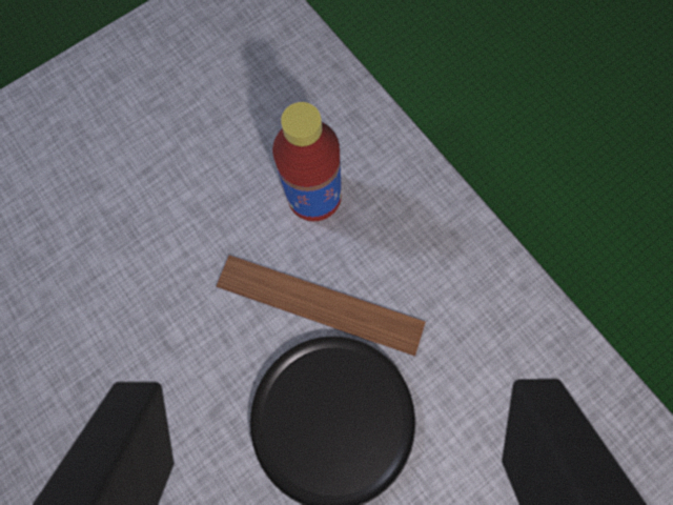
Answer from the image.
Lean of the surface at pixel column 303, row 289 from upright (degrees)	90
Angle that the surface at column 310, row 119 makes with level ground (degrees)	0
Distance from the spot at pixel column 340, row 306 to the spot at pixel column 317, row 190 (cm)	12
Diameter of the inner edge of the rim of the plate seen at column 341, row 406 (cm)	15
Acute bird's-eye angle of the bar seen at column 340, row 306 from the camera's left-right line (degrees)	19
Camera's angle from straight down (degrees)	15
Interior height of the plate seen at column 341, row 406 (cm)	1
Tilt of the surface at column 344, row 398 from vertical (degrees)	90
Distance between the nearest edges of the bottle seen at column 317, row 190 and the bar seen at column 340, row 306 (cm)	6
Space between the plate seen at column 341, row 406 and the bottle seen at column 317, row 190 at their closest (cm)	12
